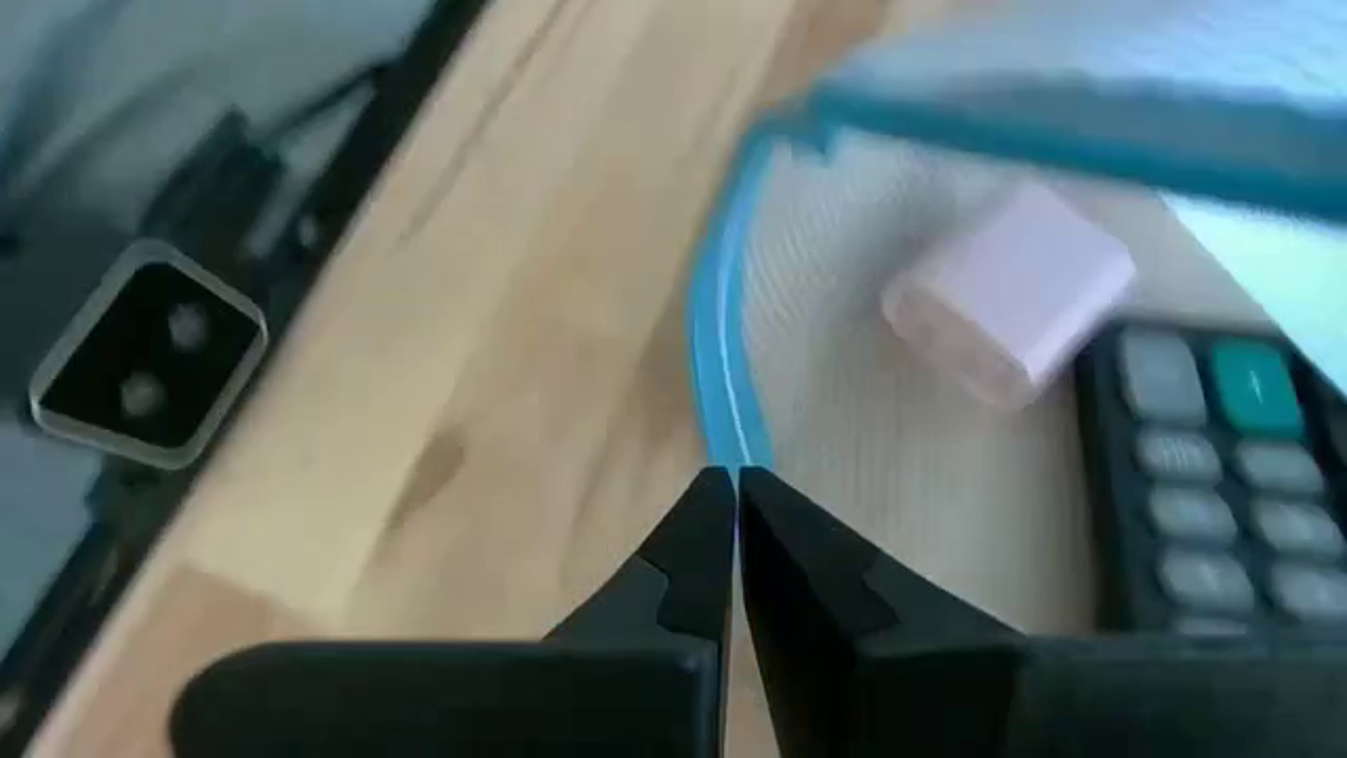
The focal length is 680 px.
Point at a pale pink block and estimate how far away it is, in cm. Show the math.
Pixel: (1007, 293)
Opposite edges: (940, 367), (1072, 211)
Size in pixels = sqrt((1072 - 940)^2 + (367 - 211)^2) = 204 px
Actual size: about 5.5 cm
Depth = focal length * actual size / size in pixels = 680 * 5.5 / 204 = 18.3 cm
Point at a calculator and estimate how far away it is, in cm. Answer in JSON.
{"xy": [1213, 417], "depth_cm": 16.8}
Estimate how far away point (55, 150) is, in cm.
21.5
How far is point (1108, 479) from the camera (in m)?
0.164
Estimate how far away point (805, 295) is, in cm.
19.3
